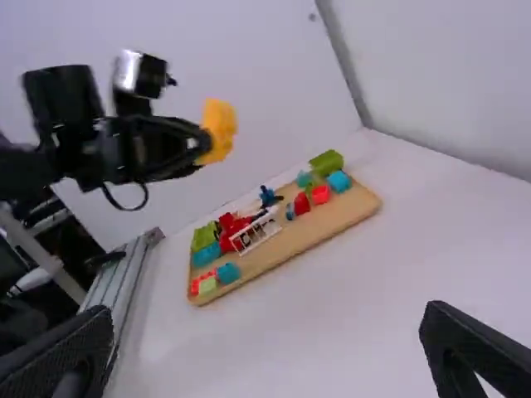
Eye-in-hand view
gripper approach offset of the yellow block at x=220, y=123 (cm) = 24.7
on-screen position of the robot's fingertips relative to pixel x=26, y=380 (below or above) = above
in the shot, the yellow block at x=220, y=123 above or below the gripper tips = above
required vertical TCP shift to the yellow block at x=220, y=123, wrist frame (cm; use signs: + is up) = 0.4
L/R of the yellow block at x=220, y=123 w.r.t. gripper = left
